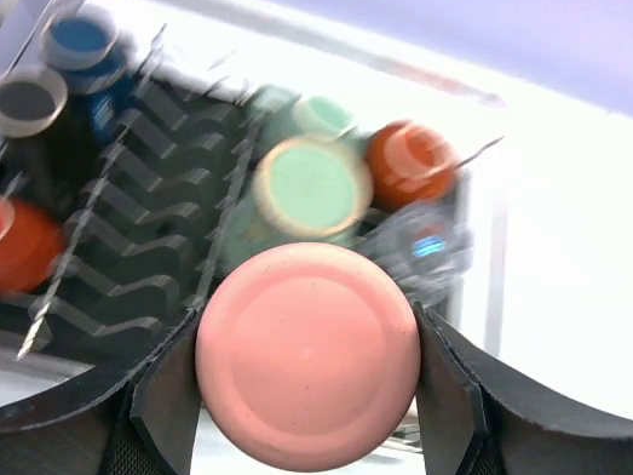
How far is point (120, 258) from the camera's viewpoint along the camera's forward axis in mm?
382

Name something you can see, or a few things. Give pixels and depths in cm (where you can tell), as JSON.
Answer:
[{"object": "blue cup", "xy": [81, 40], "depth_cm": 35.7}, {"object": "clear glass", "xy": [424, 244]}, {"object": "dish rack", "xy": [134, 275], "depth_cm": 37.9}, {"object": "orange cup", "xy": [409, 165], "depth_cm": 39.5}, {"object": "teal-green mug", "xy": [310, 189], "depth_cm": 31.3}, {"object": "pink tumbler", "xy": [306, 354], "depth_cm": 11.9}]

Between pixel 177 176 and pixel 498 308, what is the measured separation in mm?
350

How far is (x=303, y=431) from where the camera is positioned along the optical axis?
11.3cm

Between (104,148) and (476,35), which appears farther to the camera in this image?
(476,35)

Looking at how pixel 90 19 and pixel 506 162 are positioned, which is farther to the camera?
pixel 506 162

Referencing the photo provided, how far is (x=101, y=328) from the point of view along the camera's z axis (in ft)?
1.178

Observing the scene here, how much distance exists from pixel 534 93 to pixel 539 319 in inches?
12.30

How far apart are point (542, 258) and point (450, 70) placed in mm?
270

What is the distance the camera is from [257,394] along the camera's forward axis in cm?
11.5

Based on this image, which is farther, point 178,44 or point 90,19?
point 178,44

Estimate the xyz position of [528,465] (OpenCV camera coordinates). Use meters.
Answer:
(0.014, 0.015, 0.029)

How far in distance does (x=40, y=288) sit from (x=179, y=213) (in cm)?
12.0

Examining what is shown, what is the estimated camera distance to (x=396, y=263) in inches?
13.00

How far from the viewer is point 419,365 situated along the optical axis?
122 mm

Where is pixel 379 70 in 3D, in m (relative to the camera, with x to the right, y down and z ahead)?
(0.078, -0.205, 0.588)

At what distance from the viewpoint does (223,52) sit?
21.65 inches

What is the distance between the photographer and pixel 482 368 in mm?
97
